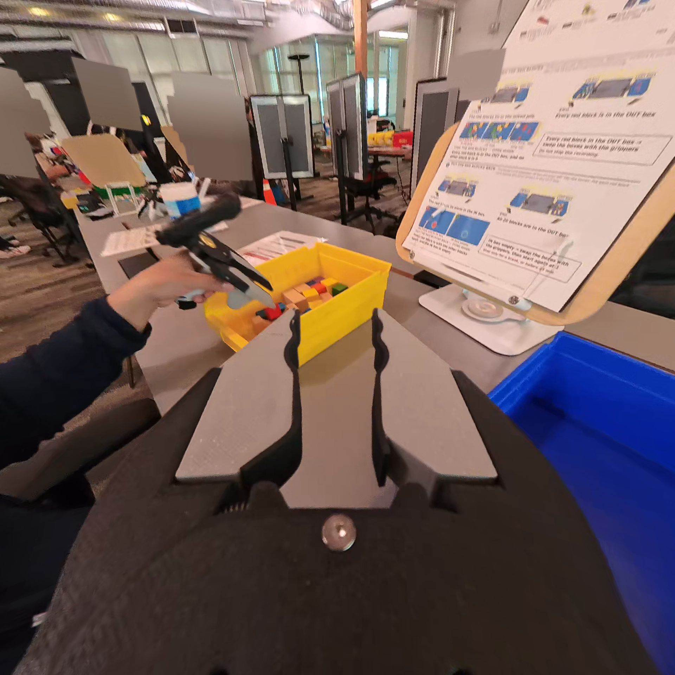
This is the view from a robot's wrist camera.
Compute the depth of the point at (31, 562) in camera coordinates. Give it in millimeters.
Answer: Roughly 267 mm.
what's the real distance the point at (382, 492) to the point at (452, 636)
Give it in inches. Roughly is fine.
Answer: approx 12 in
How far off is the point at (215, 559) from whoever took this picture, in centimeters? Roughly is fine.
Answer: 5 cm.
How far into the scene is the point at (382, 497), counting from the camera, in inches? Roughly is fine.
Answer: It's about 12 in away.
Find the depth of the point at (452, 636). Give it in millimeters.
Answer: Maybe 39 mm.
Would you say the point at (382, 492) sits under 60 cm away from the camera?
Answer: Yes.
